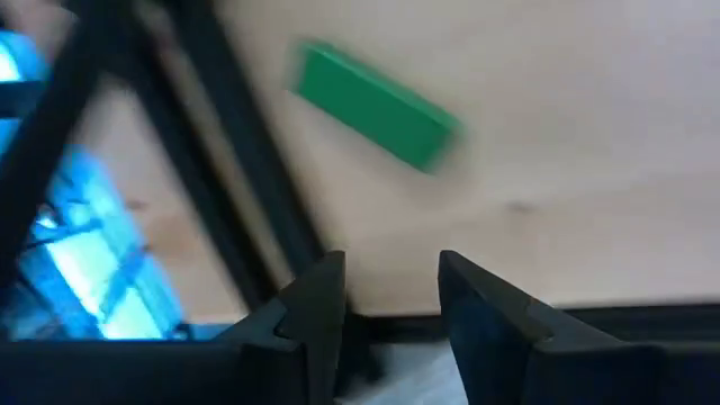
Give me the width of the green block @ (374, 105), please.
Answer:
1.1in.
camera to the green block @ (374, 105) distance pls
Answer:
6.6in.
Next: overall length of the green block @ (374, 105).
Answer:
3.1in.
